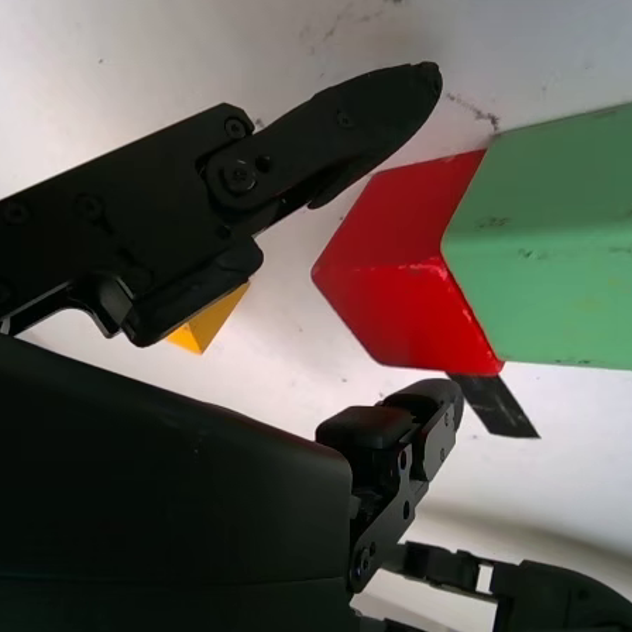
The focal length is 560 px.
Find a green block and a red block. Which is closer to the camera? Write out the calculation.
Green block: pixel (584, 237), depth ≈ 11.2 cm
Red block: pixel (381, 272), depth ≈ 15.0 cm
Depths: 11.2 < 15.0
Answer: green block
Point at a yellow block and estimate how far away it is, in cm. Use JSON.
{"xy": [193, 336], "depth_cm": 26.5}
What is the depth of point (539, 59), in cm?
13.6
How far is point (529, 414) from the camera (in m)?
0.265
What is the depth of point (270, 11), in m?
0.164
